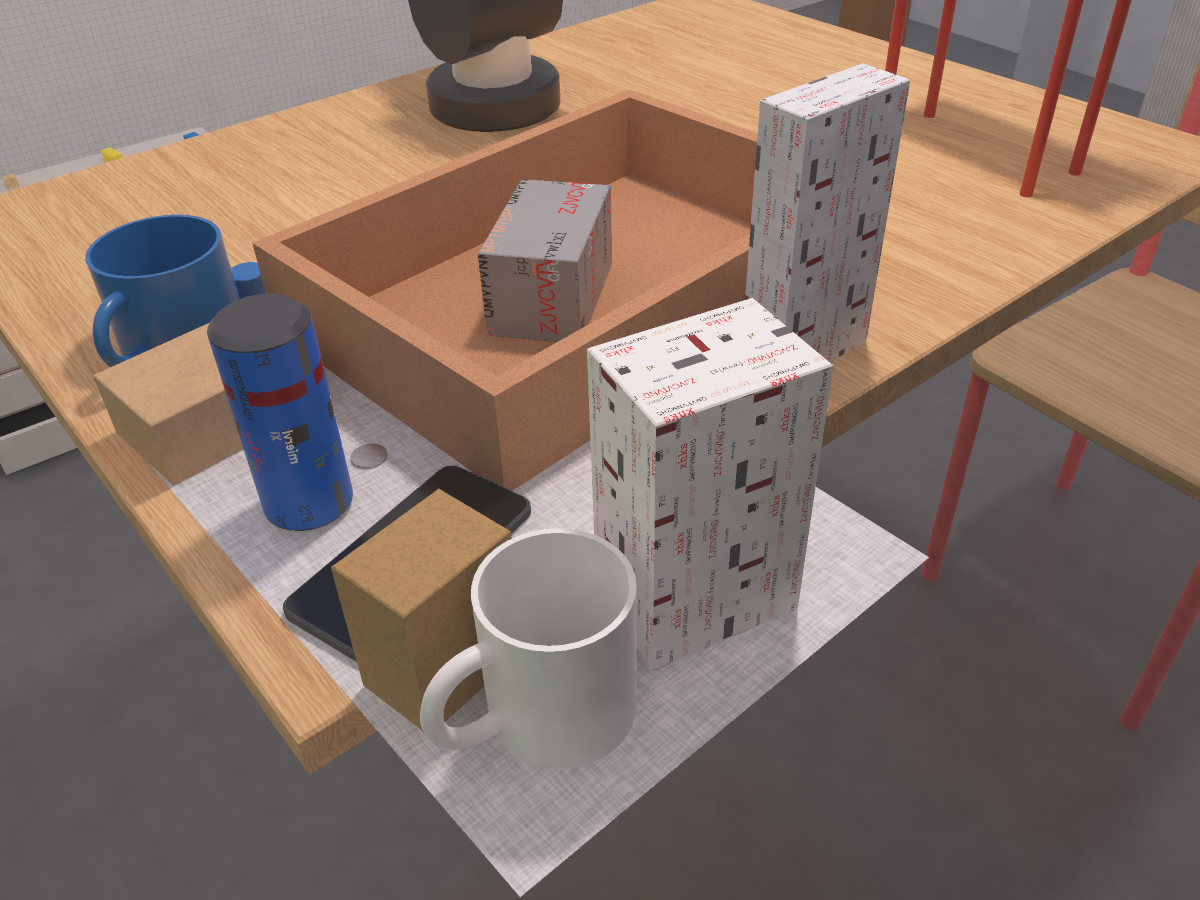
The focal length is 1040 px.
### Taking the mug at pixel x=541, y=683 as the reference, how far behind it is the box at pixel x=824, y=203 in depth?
0.188 m

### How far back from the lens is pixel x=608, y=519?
0.513 m

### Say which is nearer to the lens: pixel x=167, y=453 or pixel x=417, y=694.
pixel x=417, y=694

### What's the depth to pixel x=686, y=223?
0.882 m

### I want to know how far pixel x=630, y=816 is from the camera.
1.457 m

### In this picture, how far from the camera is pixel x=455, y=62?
1.015 m

